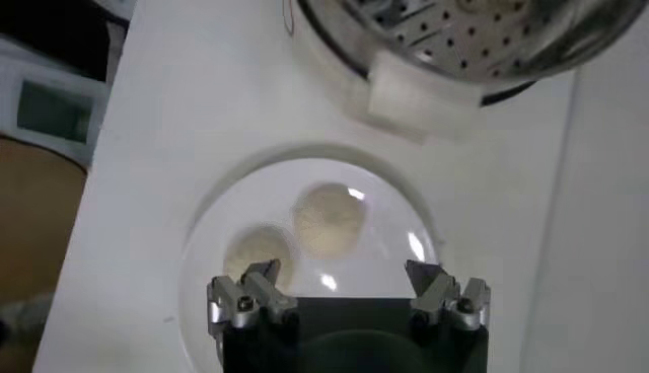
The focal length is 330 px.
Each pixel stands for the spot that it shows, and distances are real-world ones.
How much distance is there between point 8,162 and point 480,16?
3.338 feet

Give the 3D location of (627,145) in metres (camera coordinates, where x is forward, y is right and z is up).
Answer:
(0.441, 0.401, 0.057)

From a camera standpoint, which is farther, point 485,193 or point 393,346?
point 485,193

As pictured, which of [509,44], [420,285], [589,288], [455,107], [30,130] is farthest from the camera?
[30,130]

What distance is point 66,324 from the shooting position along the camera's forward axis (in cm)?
37.3

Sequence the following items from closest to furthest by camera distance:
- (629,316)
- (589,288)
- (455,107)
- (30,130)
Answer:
1. (455,107)
2. (629,316)
3. (589,288)
4. (30,130)

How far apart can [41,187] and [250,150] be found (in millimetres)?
723

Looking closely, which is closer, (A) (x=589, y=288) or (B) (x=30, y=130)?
(A) (x=589, y=288)

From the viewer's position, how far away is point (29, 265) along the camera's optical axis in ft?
2.64

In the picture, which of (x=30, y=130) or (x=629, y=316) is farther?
(x=30, y=130)

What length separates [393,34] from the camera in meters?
0.29

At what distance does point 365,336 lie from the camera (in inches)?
5.32

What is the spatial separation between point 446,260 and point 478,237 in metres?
0.05

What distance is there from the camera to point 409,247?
41.5 centimetres

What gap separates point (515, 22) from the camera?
0.30m

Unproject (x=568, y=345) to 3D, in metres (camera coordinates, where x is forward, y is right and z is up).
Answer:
(0.407, 0.297, -0.194)

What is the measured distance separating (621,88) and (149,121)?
629mm

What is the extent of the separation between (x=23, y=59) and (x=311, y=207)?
861 millimetres

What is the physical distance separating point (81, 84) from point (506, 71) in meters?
0.94

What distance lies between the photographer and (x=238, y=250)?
1.282ft

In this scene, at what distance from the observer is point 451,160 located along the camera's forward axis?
1.438 feet

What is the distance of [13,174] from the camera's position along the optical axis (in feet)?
2.56

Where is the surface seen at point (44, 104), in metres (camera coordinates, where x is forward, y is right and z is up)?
(0.805, -0.695, 0.203)
